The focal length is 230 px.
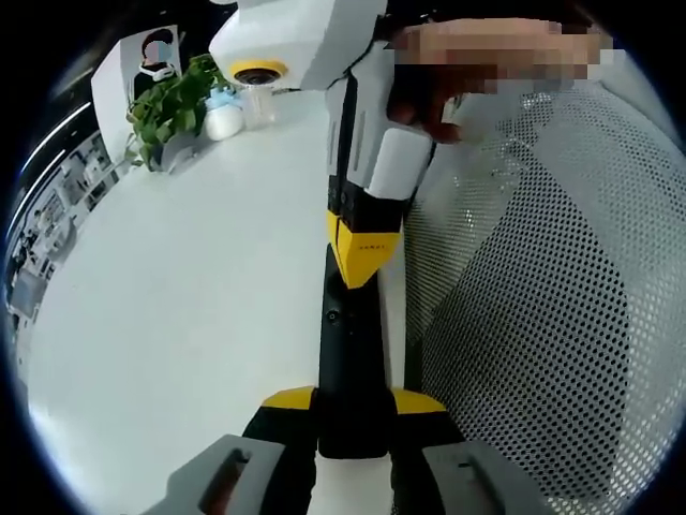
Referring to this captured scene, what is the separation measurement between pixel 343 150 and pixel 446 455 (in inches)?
5.45

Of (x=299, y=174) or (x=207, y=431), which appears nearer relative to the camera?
(x=207, y=431)

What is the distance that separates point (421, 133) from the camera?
0.062m

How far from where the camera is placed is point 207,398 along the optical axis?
0.120m

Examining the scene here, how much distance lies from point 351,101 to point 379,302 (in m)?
0.129

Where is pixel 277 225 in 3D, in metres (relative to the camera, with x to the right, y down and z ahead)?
(-0.079, -0.048, 0.222)

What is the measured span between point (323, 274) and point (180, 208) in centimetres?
27.3

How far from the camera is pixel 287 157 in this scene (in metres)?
0.326

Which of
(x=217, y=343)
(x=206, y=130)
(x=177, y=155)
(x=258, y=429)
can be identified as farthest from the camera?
(x=206, y=130)

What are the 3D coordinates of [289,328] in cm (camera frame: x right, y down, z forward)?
(-4.6, 4.1, 15.6)

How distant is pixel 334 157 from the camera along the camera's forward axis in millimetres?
114

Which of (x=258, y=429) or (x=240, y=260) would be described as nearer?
(x=258, y=429)

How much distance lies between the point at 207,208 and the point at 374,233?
0.265 meters

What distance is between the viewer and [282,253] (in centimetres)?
19.9

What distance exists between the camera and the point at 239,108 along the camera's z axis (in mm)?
415

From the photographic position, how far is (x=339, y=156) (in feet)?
0.357

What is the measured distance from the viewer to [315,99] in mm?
684

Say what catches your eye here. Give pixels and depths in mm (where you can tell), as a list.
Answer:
- white table (172, 322): 155 mm
- potted plant (169, 107)
